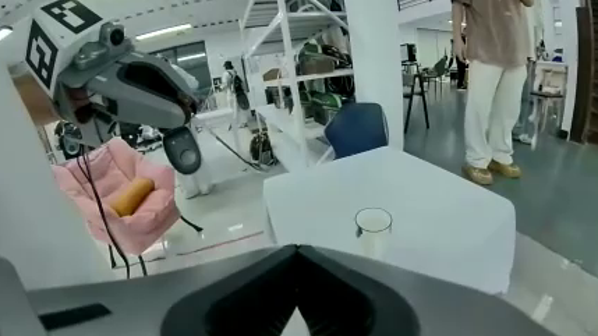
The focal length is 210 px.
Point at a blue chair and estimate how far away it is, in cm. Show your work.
Pixel: (356, 130)
Edge pixels: (324, 135), (385, 118)
Apparent size = sqrt((385 - 324)^2 + (135 - 118)^2) = 63 px
Actual size: about 42.8 cm
Distance from the camera = focal length * actual size / apparent size = 210 * 42.8 / 63 = 142.7 cm
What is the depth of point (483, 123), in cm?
111.0
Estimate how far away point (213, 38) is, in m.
4.952
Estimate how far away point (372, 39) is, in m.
1.250
